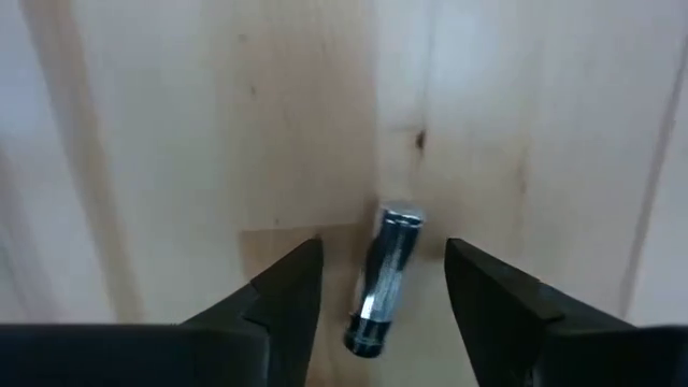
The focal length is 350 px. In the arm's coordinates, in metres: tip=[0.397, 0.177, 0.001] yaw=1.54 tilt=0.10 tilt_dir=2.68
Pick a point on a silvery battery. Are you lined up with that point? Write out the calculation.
Silvery battery: at (383, 282)
Spot straight below the gripper: (382, 254)
Gap right in the image ~ -0.002 m
Gap up in the image ~ -0.003 m
Image right, in the arm's axes = (cos(yaw), sin(yaw)) = (cos(1.54), sin(1.54)) = (0.031, 1.000)
Image up, in the arm's axes = (-sin(yaw), cos(yaw)) = (-1.000, 0.031)
Move = gap right * image right + gap up * image up = -0.002 * (0.031, 1.000) + (-0.003) * (-1.000, 0.031) = (0.003, -0.002) m
New position = tip + move = (0.397, 0.177) + (0.003, -0.002) = (0.400, 0.175) m
Length of the move = sqrt(0.003**2 + (-0.002)**2) = 0.004 m
Lined up (within 0.02 m)? 0.004 < 0.02, so yes
